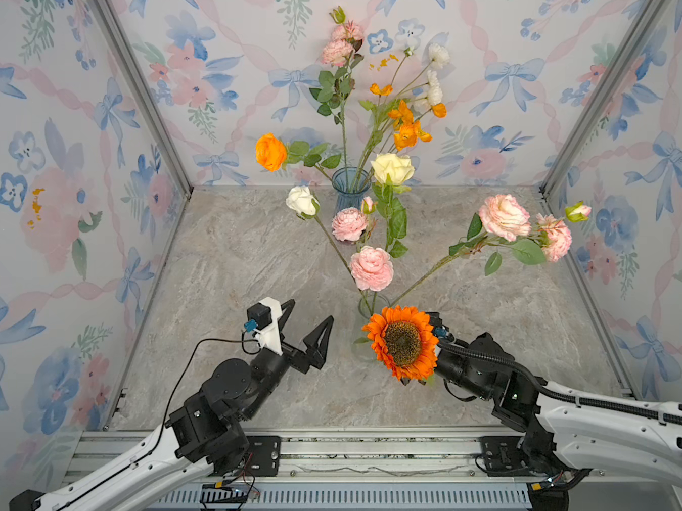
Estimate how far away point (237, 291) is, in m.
0.996
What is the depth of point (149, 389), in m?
0.836
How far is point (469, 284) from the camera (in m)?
1.011
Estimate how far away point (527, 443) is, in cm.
67.4
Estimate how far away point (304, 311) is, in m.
0.966
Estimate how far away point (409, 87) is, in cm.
90.6
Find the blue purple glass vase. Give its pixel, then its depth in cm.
(350, 183), 99.2 cm
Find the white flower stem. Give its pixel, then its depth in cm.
(425, 85), 88.5 cm
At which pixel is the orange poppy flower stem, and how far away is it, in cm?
(408, 131), 83.4 cm
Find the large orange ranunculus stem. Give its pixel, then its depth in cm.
(272, 152), 71.9 cm
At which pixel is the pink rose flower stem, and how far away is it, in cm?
(333, 84), 88.0 cm
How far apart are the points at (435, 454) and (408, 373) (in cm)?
41.0
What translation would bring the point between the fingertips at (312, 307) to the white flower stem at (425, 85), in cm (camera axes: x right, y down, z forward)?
25.0, -48.1, 18.6
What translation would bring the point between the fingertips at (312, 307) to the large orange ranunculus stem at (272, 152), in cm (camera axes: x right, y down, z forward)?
-7.8, -29.0, 2.0
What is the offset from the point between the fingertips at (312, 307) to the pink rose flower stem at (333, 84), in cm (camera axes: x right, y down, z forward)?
3.3, -48.1, 18.1
